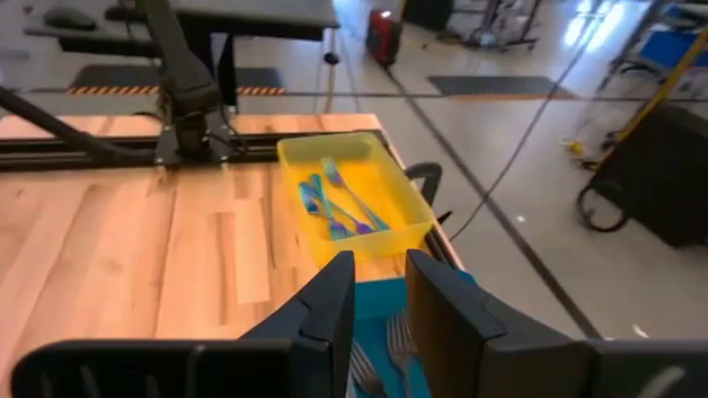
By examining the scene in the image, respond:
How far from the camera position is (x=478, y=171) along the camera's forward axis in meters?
2.283

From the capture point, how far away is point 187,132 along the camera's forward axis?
2.047 feet

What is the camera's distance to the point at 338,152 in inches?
28.05

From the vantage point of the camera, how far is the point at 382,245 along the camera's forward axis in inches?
20.95

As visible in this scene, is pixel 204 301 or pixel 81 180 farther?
pixel 81 180

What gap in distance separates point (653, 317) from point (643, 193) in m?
0.730

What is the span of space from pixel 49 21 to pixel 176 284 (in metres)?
0.883

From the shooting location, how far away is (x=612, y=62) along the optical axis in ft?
12.639

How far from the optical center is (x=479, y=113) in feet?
9.560

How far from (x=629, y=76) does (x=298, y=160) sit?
4746 millimetres

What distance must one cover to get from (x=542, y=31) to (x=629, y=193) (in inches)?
147.75

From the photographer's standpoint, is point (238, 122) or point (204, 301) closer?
point (204, 301)

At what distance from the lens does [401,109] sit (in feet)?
9.127

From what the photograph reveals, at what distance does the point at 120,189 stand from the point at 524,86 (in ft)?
11.835

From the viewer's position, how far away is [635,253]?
188.0 centimetres

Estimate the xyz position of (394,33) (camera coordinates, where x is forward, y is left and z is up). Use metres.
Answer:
(3.278, -0.358, 1.487)

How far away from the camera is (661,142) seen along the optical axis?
1.853 meters

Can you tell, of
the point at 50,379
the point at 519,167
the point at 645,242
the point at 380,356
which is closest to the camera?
the point at 50,379

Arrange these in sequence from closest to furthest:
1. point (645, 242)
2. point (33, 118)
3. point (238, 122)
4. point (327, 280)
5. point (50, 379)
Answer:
point (50, 379) < point (327, 280) < point (33, 118) < point (238, 122) < point (645, 242)

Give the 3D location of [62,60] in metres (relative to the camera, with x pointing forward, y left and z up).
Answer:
(2.716, 2.207, 1.050)

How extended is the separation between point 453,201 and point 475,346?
2.039m

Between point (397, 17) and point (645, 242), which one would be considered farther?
point (397, 17)

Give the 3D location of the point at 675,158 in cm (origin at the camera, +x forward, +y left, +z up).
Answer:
(182.4, -160.7, 20.2)
